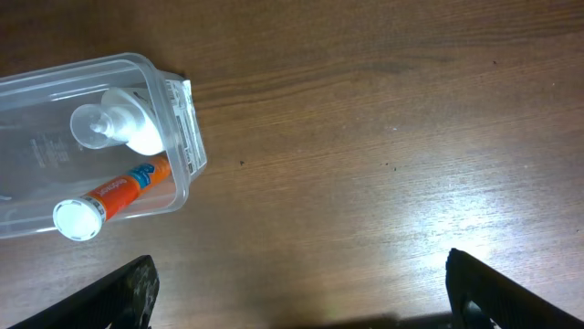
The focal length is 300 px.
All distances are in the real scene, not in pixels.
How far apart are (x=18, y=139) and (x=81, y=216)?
232mm

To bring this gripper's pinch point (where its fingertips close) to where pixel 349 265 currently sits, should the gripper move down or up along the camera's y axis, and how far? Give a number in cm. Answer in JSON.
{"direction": "down", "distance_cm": 9.2}

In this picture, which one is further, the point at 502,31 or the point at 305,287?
the point at 305,287

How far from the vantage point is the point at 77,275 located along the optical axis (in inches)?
15.61

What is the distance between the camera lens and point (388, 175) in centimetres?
33.8

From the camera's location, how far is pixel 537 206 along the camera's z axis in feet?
1.107

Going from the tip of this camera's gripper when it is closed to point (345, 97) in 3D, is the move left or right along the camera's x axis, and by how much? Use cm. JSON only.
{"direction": "right", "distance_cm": 6.1}

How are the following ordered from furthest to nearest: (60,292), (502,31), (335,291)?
1. (60,292)
2. (335,291)
3. (502,31)

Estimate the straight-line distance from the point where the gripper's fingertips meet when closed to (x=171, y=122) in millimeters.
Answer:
196

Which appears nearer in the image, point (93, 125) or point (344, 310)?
point (93, 125)

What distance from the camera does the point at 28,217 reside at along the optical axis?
1.244ft

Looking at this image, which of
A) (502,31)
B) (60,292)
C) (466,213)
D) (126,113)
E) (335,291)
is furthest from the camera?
(60,292)

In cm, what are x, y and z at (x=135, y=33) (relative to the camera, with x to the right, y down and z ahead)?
(-16.6, -14.0, 31.6)

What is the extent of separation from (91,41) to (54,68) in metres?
0.108

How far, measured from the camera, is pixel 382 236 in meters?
0.357

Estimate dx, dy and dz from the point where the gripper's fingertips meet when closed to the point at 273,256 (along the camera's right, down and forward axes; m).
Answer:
(-0.020, 0.082, 0.277)

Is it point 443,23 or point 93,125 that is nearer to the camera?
point 93,125

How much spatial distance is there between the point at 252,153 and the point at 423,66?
0.207 metres

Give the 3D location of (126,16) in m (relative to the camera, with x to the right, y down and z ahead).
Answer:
(-0.174, -0.156, 0.313)

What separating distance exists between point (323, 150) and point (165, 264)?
25.2 centimetres

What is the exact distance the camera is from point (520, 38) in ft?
0.975

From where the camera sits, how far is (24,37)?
1.063 feet

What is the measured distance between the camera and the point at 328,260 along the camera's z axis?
36.9 centimetres

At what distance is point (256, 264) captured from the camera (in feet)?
1.234

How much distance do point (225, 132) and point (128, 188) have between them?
0.386ft

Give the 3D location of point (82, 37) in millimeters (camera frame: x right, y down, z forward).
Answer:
(-226, -137, 321)

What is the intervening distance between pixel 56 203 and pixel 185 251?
0.571ft
